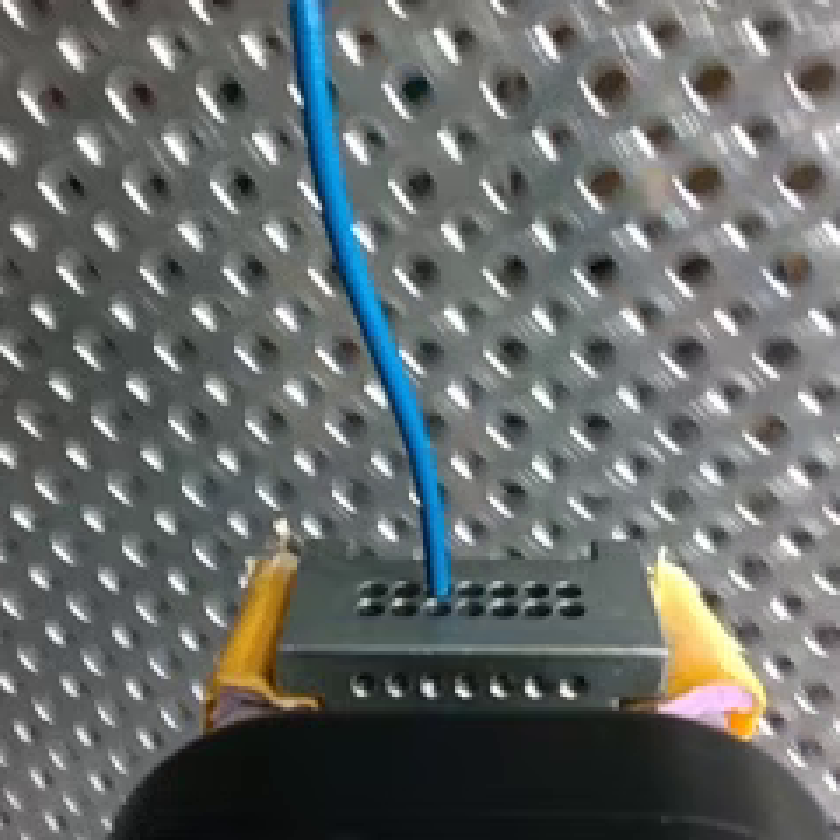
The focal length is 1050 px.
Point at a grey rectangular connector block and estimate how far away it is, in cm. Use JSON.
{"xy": [540, 638], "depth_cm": 10.9}
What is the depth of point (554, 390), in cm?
24.8
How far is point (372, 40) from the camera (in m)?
0.216
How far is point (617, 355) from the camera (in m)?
0.241
